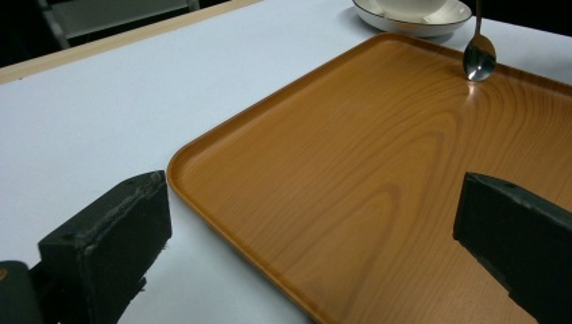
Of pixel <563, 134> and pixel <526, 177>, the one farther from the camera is pixel <563, 134>.
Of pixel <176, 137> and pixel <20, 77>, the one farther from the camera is pixel <20, 77>.
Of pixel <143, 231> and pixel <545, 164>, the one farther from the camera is pixel <545, 164>.
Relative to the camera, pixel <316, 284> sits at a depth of 7 inches.
